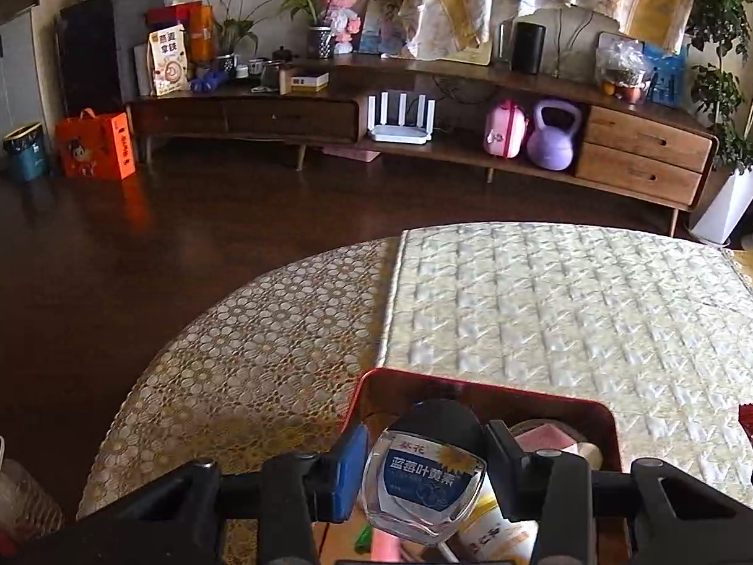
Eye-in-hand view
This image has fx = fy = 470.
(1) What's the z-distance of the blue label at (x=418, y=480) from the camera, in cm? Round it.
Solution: roughly 13 centimeters
